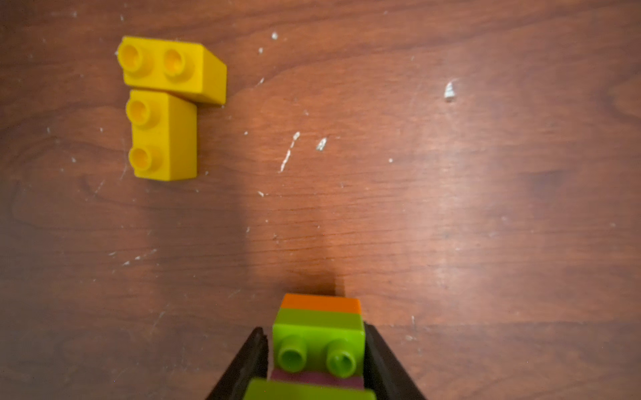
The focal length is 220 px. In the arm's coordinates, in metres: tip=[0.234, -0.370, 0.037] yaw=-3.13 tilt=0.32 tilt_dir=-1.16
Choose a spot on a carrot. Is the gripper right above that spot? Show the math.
Carrot: at (318, 341)
Where the gripper would land: (315, 333)
Error right in the picture: about 0.002 m
Error up in the picture: about 0.009 m (measured in the arm's xy plane; from this camera angle, the point appears below the landing spot)
Picture right, in the arm's axes = (cos(yaw), sin(yaw)) = (cos(-3.13), sin(-3.13)) = (-1.000, -0.012)
Picture up, in the arm's axes = (-sin(yaw), cos(yaw)) = (0.012, -1.000)
Move = error right * picture right + error up * picture up = 0.002 * (-1.000, -0.012) + 0.009 * (0.012, -1.000) = (-0.002, -0.009) m
New position = tip + move = (0.234, -0.370) + (-0.002, -0.009) = (0.232, -0.379) m
Length of the move = sqrt((-0.002)^2 + (-0.009)^2) = 0.009 m
Lined up (within 0.02 m)? 0.009 < 0.02, so yes
